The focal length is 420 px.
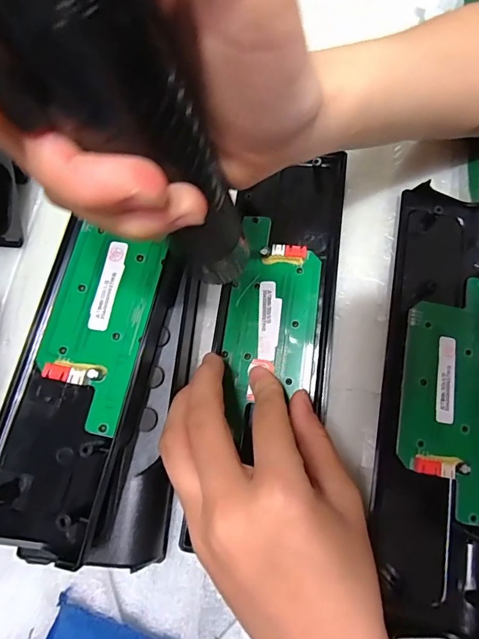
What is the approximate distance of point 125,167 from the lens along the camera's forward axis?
11.0cm

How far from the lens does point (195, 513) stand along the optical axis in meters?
0.187

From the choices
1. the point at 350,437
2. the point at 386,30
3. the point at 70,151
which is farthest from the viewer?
the point at 386,30

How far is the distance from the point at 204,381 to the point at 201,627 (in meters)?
0.130

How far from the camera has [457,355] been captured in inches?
9.27

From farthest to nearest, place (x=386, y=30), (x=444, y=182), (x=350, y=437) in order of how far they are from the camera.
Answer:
(x=386, y=30) > (x=444, y=182) > (x=350, y=437)

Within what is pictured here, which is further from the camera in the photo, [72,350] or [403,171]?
[403,171]

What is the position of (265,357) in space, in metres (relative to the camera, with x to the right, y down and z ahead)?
(0.017, 0.021, 0.248)

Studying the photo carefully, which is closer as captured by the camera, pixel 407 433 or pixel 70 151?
pixel 70 151

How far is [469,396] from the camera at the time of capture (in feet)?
0.757

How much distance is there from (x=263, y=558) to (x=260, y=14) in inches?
7.04

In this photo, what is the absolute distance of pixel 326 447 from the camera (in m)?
0.210

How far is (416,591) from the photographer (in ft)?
0.723

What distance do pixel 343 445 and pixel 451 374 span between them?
7.5 centimetres

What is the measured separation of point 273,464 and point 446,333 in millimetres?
135

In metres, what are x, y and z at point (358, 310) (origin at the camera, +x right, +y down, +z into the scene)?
(0.077, -0.006, 0.256)

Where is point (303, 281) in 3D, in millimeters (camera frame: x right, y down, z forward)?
(41, -25, 254)

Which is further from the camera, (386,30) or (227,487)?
(386,30)

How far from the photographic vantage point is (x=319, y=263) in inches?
10.01

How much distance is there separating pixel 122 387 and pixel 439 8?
0.359 m

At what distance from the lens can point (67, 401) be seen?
23.4 centimetres

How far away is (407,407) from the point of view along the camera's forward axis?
23.1 centimetres

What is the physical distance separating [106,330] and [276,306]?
96 millimetres
